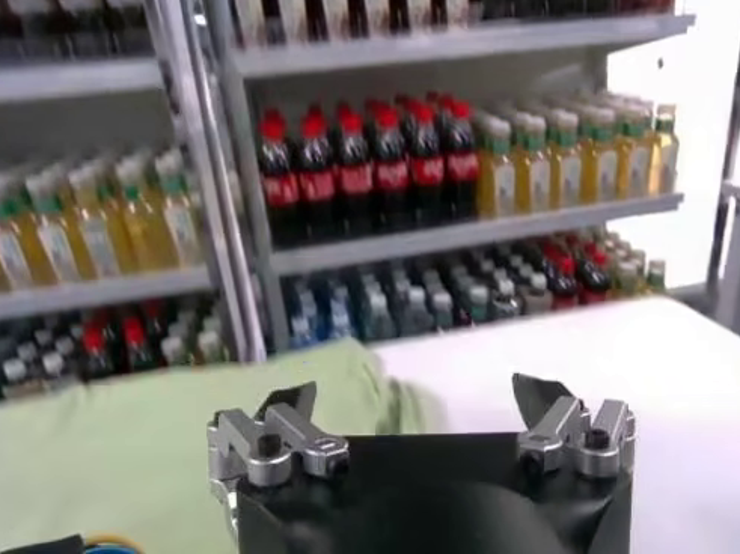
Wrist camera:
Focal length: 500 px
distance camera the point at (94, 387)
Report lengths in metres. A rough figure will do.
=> about 0.45 m
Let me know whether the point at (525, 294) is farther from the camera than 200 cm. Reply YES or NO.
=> NO
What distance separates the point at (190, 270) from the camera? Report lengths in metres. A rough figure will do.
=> about 0.95 m
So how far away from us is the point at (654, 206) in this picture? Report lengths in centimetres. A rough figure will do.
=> about 103 cm
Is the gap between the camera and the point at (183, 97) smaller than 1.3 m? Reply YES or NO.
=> YES
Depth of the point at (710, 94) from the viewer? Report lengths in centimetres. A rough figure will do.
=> about 148 cm
